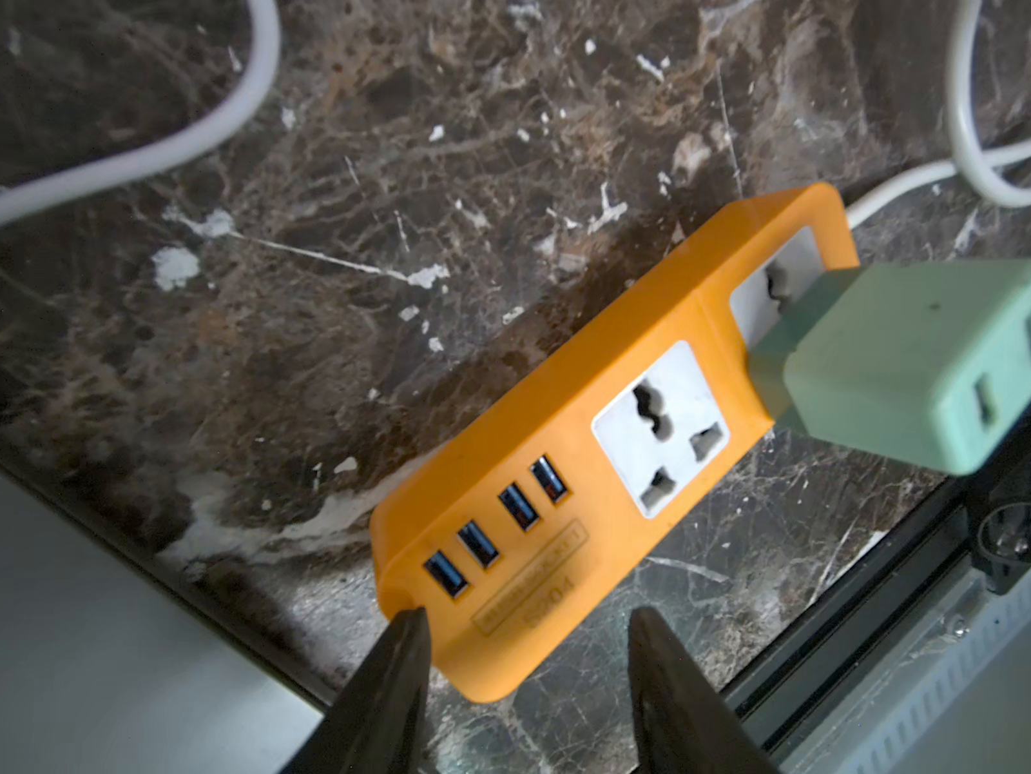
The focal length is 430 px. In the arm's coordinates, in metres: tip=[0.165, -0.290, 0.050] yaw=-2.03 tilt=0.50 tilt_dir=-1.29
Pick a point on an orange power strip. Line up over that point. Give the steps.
Orange power strip: pixel (539, 506)
Where the gripper would land: (507, 603)
Error right in the image: about 0.008 m
Error up in the image: about 0.022 m
Image right, in the arm's axes = (cos(yaw), sin(yaw)) = (cos(-2.03), sin(-2.03)) = (-0.443, -0.896)
Image up, in the arm's axes = (-sin(yaw), cos(yaw)) = (0.896, -0.443)
Move = error right * image right + error up * image up = 0.008 * (-0.443, -0.896) + 0.022 * (0.896, -0.443) = (0.016, -0.017) m
Goal = tip + move = (0.165, -0.290) + (0.016, -0.017) = (0.181, -0.307) m
Length of the move = sqrt(0.016^2 + (-0.017)^2) = 0.023 m
Lined up already (within 0.02 m)? 0.023 >= 0.02, so no
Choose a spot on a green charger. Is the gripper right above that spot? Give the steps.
Green charger: pixel (909, 358)
Where the gripper would land: (507, 603)
Error right in the image: about 0.074 m
Error up in the image: about 0.056 m
Image right, in the arm's axes = (cos(yaw), sin(yaw)) = (cos(-2.03), sin(-2.03)) = (-0.443, -0.896)
Image up, in the arm's axes = (-sin(yaw), cos(yaw)) = (0.896, -0.443)
Move = error right * image right + error up * image up = 0.074 * (-0.443, -0.896) + 0.056 * (0.896, -0.443) = (0.017, -0.091) m
Goal = tip + move = (0.165, -0.290) + (0.017, -0.091) = (0.182, -0.381) m
Length of the move = sqrt(0.017^2 + (-0.091)^2) = 0.093 m
Lined up (within 0.02 m)? 0.093 >= 0.02, so no
